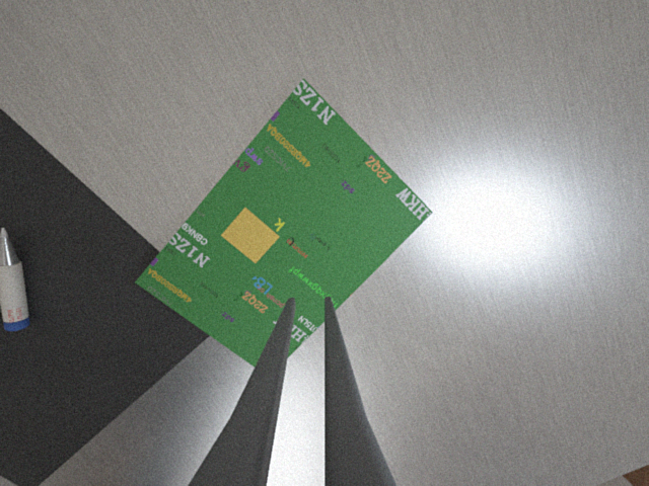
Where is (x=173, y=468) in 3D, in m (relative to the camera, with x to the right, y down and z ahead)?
(-0.161, 0.241, 0.272)

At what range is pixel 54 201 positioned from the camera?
0.205 metres

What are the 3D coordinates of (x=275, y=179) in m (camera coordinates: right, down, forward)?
(-0.039, -0.050, 0.200)

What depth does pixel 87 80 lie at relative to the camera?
187mm

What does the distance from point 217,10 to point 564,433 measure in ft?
1.734

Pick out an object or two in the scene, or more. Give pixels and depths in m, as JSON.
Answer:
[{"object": "book", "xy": [285, 230], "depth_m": 0.210}, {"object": "marker", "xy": [12, 287], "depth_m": 0.208}]

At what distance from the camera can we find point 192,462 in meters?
0.272

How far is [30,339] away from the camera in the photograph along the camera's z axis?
9.09 inches

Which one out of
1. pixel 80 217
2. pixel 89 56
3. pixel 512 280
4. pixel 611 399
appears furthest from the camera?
pixel 611 399

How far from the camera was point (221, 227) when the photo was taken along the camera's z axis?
0.206m

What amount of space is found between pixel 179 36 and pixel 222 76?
37 millimetres

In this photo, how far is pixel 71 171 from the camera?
0.201 m

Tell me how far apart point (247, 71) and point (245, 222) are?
0.372ft

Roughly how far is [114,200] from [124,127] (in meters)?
0.059

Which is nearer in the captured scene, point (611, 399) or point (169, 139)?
point (169, 139)

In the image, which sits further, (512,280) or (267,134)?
(512,280)

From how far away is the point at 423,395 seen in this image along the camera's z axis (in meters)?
0.267

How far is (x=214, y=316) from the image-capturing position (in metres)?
0.224
